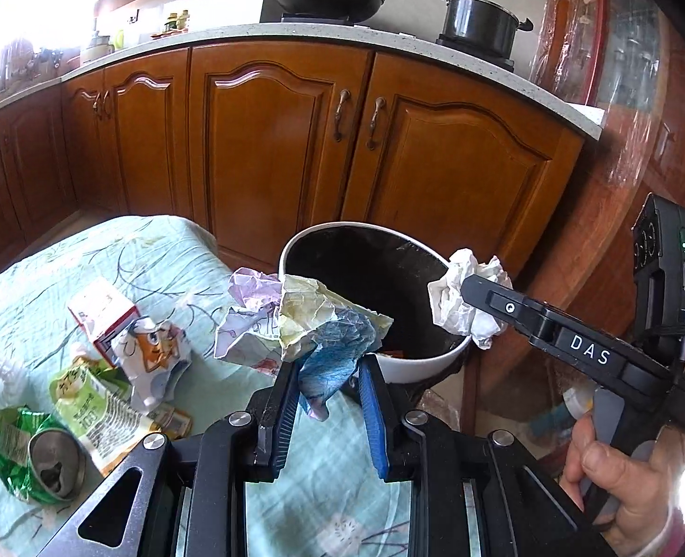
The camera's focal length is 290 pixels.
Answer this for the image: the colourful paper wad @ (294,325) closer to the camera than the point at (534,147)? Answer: Yes.
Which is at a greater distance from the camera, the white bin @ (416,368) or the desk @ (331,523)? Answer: The white bin.
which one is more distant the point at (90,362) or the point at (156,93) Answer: The point at (156,93).
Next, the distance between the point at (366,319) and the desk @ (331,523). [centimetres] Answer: 13.5 centimeters.
